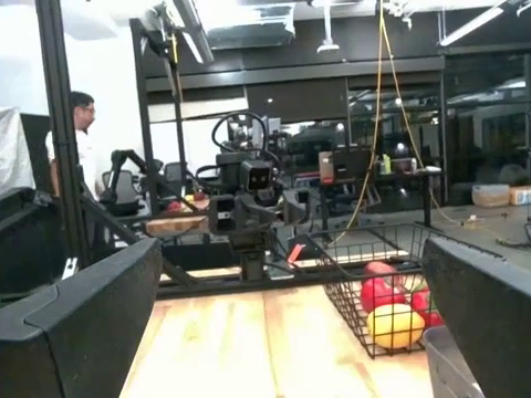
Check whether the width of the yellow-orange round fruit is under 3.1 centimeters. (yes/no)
no
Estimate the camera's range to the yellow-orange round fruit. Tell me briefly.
The camera is 48.7 centimeters from the yellow-orange round fruit.
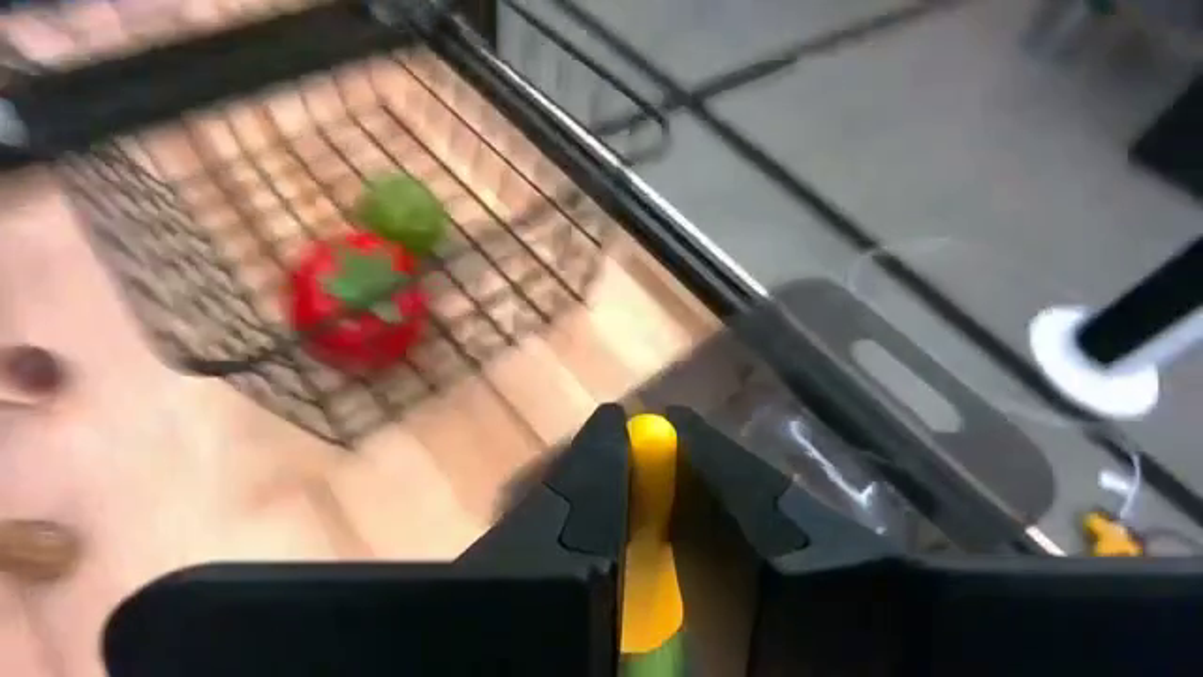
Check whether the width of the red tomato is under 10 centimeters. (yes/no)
yes
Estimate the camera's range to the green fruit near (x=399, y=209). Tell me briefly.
The camera is 34.4 centimeters from the green fruit near (x=399, y=209).
